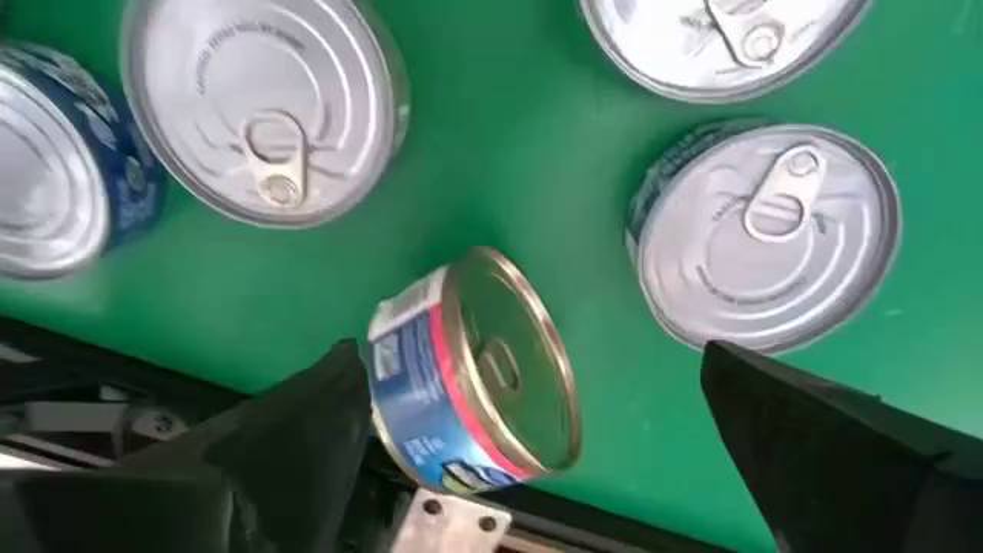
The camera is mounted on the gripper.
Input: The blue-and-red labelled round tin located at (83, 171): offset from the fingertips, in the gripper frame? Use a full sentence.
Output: It's 154 millimeters to the left, 31 millimeters up and 77 millimeters forward.
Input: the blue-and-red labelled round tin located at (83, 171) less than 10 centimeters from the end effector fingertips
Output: No.
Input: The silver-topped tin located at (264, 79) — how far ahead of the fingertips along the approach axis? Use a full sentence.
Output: The axial distance from the jaws to the silver-topped tin located at (264, 79) is 65 millimeters.
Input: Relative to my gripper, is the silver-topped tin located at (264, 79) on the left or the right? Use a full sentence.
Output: To center on the silver-topped tin located at (264, 79), the arm must translate left.
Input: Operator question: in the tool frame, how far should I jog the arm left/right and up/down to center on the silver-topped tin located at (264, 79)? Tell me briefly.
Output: Go 81 millimeters to the left and 60 millimeters up.
